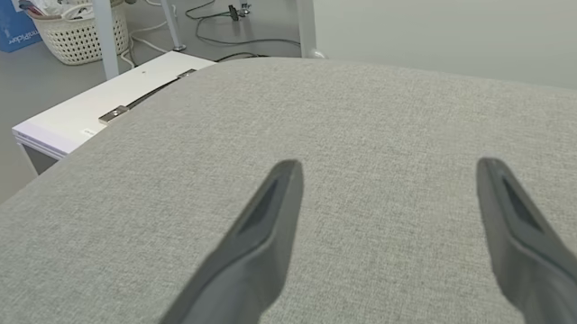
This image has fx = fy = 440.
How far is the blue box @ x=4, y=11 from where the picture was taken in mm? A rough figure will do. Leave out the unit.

1416

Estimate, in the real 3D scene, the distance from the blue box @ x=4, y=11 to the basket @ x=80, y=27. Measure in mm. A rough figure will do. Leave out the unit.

309

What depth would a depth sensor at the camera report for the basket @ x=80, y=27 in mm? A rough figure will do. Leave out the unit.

1284

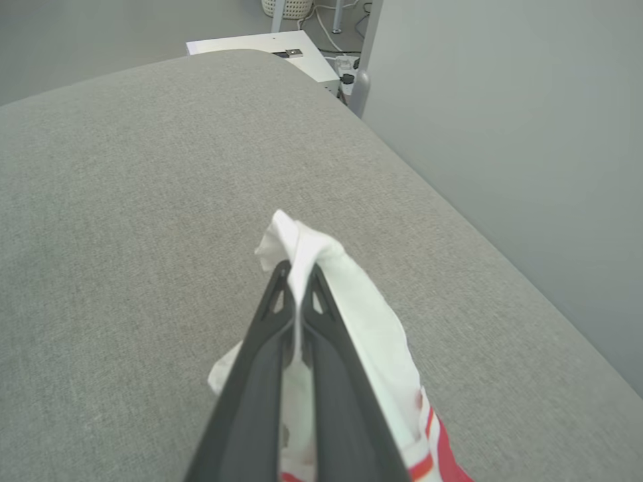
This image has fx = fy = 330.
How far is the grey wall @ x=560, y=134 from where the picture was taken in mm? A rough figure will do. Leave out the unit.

412

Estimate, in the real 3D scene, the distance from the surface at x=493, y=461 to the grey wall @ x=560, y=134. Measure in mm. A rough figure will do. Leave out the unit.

375

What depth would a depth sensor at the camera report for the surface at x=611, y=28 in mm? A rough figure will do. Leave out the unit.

331

